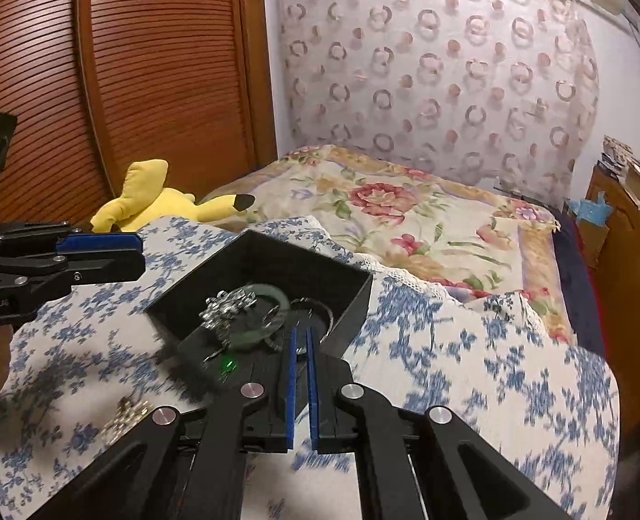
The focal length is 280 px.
The depth of pixel (331, 91) is 181.0 centimeters.
The depth of pixel (217, 117) is 101.7 centimeters.
The depth of pixel (389, 250) is 77.3 centimeters.
